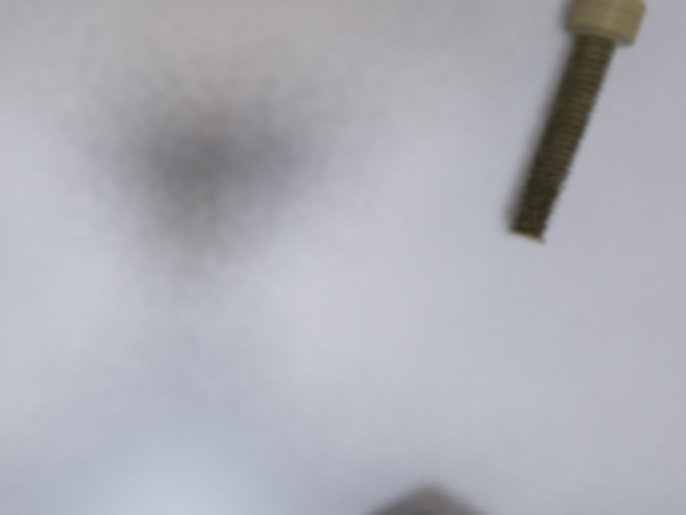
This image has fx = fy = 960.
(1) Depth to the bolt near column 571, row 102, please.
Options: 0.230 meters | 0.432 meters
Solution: 0.230 meters
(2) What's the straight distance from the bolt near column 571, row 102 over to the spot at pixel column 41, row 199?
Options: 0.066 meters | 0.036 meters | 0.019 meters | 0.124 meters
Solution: 0.124 meters
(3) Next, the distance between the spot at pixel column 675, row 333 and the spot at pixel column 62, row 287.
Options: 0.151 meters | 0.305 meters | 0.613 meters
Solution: 0.151 meters
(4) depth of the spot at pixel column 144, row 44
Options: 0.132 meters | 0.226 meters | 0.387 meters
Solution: 0.226 meters
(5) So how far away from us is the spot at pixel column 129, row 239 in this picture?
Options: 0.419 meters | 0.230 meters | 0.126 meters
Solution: 0.230 meters
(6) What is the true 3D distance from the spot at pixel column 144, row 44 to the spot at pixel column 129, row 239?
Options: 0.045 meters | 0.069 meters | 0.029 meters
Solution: 0.045 meters
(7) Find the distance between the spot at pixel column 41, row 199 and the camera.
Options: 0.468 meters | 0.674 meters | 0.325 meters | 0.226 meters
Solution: 0.226 meters
